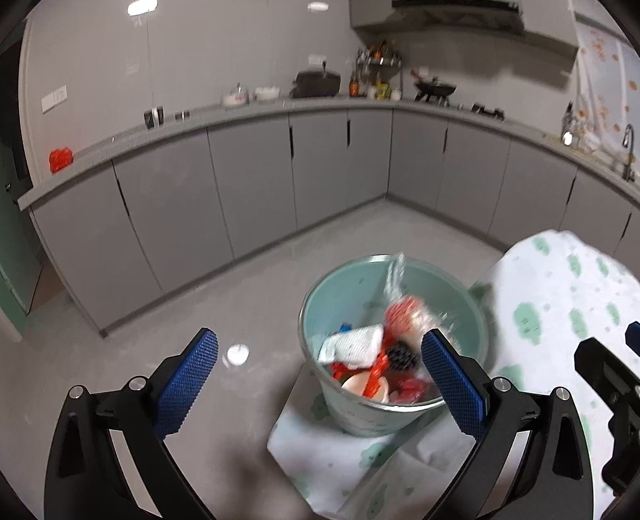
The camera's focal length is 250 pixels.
- I need the actual distance from the spot at (154, 138) to the spot at (480, 236), not the on-screen one. No need to be exact.
- 71 inches
- I need the actual distance from the spot at (323, 427) to the spot at (409, 198), not the on-screen one. No need to be exact.
- 65 inches
- I need the actual distance from the spot at (369, 333) to the spot at (114, 269), not the on-screen one. No need to be exact.
- 40 inches
- How much extra distance from the camera does the spot at (323, 427) have compared with the spot at (463, 380)? No need to be exact.
- 11 inches
- At what distance from the camera does the spot at (154, 138) appear? No need to be exact.
- 27 inches
- Depth check: is the spot at (480, 236) in front of the spot at (369, 333) from the camera's point of view? Yes or no?
- no
- closer to camera: the spot at (409, 198) or the spot at (114, 269)?
- the spot at (114, 269)
